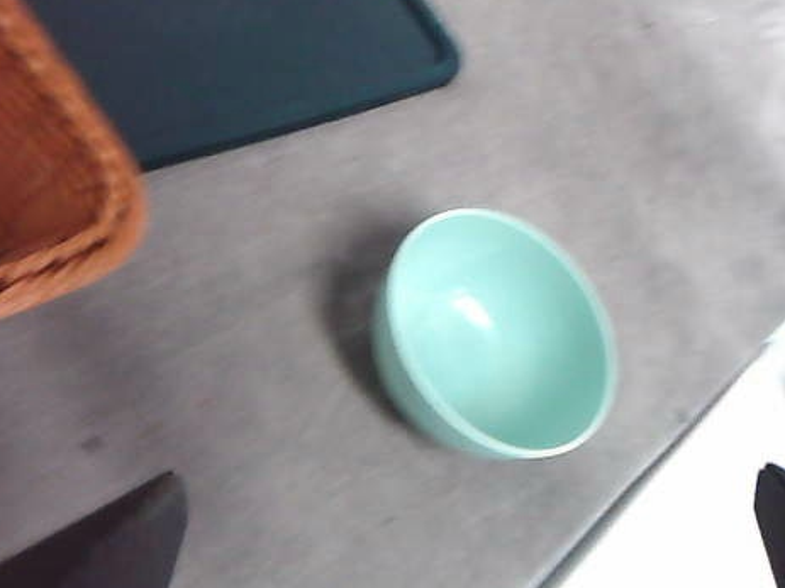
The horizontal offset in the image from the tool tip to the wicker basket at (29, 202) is 162mm to the left.
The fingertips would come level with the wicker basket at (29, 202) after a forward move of 171mm.
